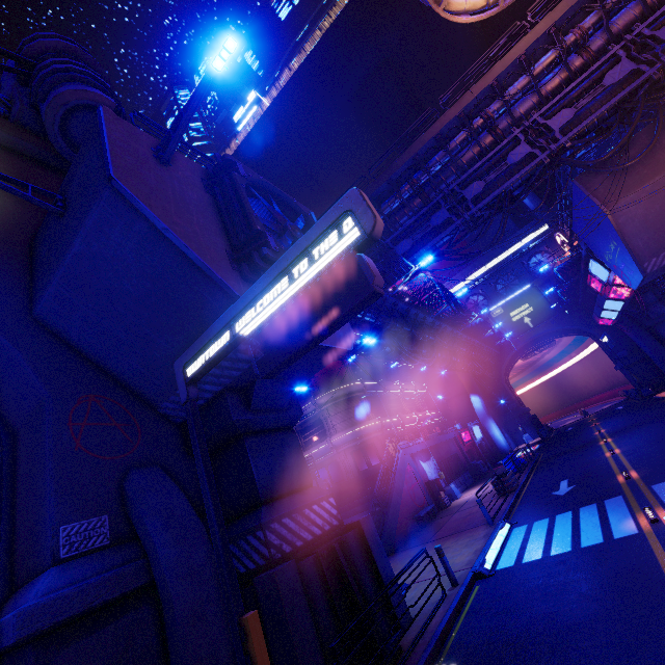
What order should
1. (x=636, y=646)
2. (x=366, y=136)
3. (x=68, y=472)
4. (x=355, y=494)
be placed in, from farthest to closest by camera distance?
(x=366, y=136) → (x=355, y=494) → (x=68, y=472) → (x=636, y=646)

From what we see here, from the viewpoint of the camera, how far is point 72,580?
6.49 meters

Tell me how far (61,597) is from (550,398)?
3300 inches

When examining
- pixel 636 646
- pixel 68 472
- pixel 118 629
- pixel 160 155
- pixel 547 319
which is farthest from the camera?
pixel 547 319

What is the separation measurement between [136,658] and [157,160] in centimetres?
1087

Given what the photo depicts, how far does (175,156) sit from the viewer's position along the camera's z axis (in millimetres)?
9164

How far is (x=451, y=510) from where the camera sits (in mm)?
21609

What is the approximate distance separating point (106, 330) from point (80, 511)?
4311 millimetres

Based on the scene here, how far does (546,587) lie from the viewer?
7.93m

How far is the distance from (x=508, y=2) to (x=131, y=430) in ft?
95.6

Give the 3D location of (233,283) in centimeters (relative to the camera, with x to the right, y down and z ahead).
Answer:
(-233, -116, 782)

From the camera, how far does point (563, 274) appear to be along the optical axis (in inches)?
1200

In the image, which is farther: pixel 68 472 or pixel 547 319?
pixel 547 319

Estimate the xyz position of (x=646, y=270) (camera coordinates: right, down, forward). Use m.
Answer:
(18.29, -3.60, 19.34)

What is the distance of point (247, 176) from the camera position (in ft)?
31.7

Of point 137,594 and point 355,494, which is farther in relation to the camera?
point 355,494

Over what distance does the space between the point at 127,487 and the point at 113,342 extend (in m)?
3.76

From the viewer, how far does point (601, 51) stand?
1675 centimetres

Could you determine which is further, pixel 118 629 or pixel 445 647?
pixel 445 647

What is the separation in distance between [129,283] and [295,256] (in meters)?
4.96

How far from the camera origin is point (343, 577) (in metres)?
8.01

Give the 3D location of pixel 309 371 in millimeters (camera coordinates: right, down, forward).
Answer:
(-761, 1268, 10820)

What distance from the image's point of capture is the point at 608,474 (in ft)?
48.1
